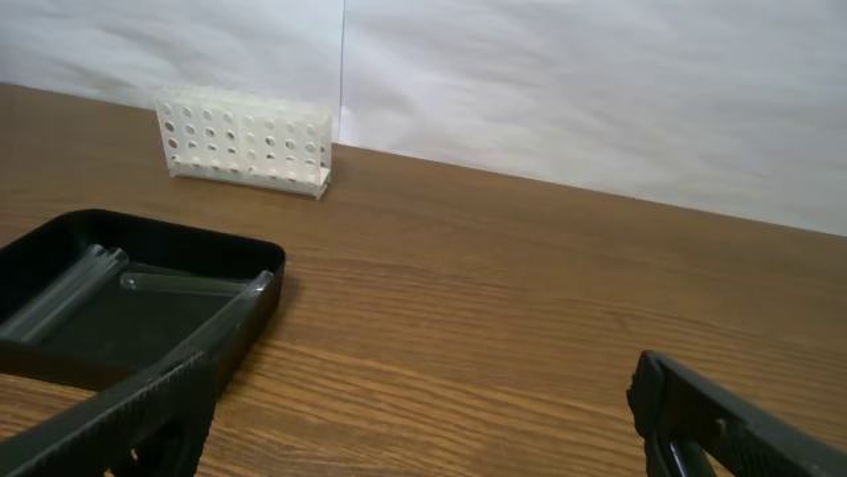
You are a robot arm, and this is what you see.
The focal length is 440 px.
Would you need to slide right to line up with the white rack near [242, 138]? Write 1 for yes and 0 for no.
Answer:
0
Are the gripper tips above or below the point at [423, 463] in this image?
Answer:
above
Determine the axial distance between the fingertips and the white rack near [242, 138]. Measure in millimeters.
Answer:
389 millimeters
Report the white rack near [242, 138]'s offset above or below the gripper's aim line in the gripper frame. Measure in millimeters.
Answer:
49 millimeters down
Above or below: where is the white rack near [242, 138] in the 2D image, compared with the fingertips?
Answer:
above
